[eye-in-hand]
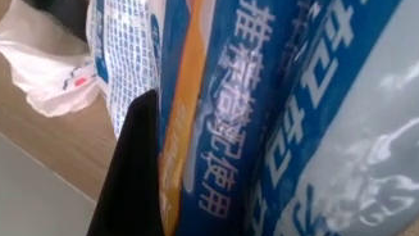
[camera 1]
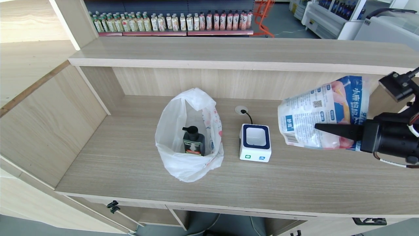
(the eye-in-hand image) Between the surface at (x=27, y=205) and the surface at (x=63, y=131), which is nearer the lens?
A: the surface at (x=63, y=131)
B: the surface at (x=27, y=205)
A

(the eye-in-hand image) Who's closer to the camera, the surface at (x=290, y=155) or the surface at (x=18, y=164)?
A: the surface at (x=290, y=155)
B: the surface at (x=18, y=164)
A

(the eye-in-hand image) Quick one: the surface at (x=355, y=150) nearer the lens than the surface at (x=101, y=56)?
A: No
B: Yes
B

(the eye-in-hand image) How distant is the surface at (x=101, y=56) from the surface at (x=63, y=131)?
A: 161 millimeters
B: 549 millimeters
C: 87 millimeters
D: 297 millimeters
D

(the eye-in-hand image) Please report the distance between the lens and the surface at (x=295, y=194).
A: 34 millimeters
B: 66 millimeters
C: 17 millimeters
B

